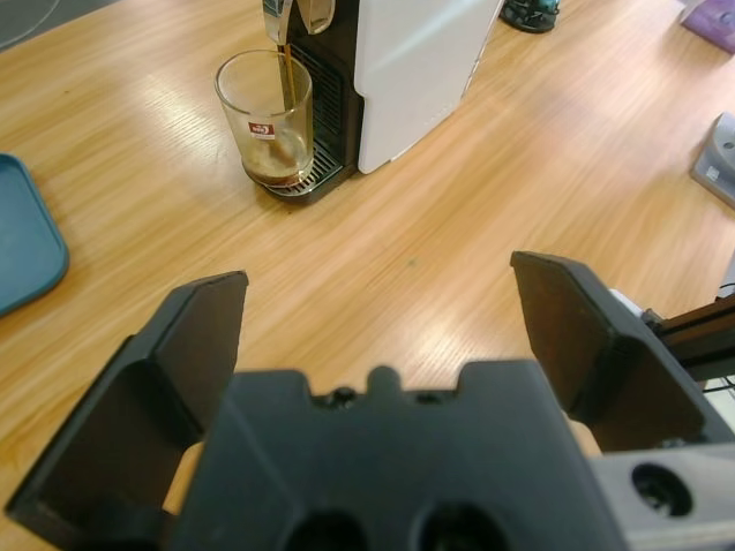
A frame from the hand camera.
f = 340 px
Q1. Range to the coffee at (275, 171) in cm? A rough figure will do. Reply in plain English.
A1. 31 centimeters, roughly.

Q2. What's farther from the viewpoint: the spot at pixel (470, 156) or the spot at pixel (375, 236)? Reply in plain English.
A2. The spot at pixel (470, 156) lies farther out.

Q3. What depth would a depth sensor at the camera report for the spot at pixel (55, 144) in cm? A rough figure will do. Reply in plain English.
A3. About 35 centimeters.

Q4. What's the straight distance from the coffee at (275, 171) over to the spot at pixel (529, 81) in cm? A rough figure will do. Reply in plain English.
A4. approx 41 centimeters

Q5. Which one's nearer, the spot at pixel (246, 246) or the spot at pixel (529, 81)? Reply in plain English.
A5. Looks like the spot at pixel (246, 246).

